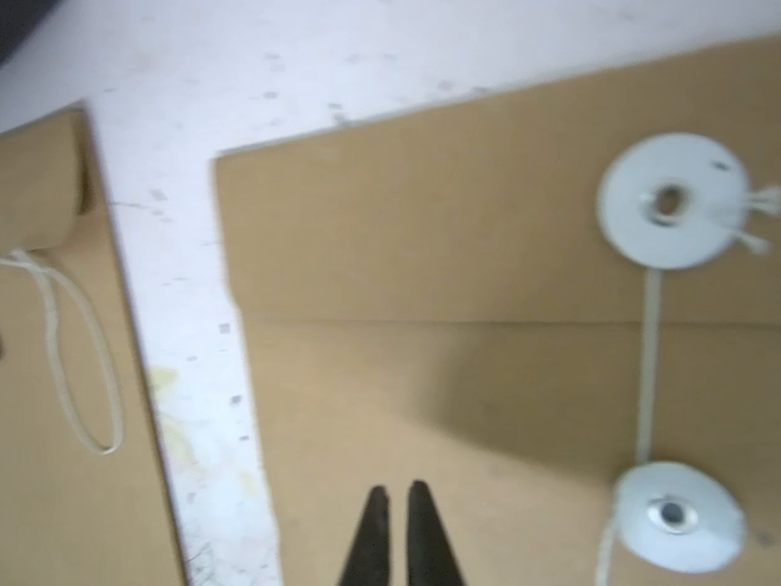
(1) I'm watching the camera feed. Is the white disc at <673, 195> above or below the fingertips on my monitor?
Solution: Above.
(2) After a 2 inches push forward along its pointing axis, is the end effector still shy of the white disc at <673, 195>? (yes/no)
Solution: No.
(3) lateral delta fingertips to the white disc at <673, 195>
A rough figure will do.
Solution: 2 inches to the right.
